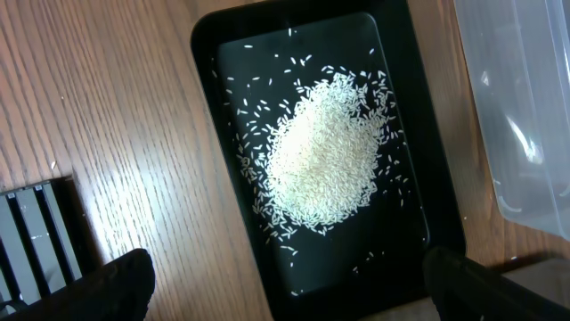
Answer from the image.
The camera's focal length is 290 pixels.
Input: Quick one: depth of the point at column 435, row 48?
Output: 0.296 m
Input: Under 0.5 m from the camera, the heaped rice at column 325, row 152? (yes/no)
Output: yes
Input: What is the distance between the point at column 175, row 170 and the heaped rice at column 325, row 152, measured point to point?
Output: 0.140 m
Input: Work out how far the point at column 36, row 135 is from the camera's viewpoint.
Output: 0.242 m
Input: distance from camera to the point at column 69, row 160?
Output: 0.246 m
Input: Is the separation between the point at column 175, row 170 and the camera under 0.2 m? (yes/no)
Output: no
